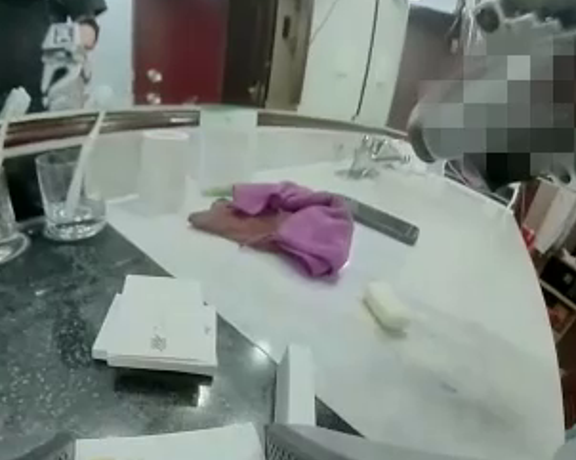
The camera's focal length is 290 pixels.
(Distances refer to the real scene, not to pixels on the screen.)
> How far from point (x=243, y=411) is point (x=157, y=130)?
About 38.4 centimetres
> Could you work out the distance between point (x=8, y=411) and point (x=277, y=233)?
About 30.4 centimetres
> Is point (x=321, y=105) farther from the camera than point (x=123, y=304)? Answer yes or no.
Yes
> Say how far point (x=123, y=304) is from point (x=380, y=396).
About 20.2 centimetres
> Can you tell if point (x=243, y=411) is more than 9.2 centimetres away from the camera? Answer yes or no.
Yes
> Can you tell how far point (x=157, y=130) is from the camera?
About 38.8 centimetres
